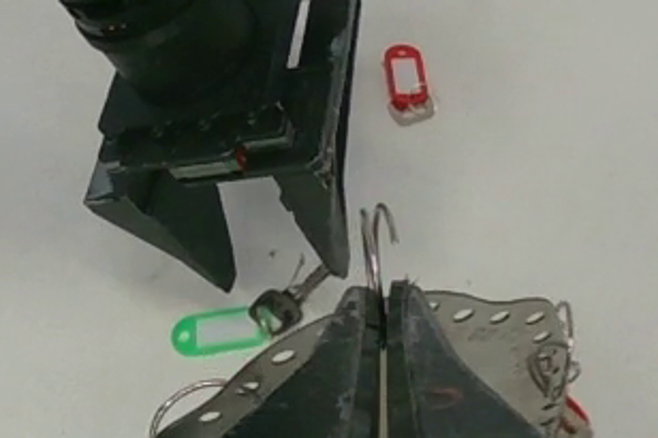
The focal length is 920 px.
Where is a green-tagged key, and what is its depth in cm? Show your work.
Position in the image: (218, 332)
Endpoints: (172, 340), (257, 323)
Size in the image = sqrt((257 - 172)^2 + (340 - 323)^2) = 87 px
Real size: about 4.2 cm
Distance from the camera = focal length * real size / size in the image = 920 * 4.2 / 87 = 44.4 cm
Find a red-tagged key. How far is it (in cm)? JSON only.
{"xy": [406, 75], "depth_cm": 51.4}
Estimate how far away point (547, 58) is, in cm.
51.7
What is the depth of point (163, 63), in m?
0.327
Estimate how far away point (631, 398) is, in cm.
40.3
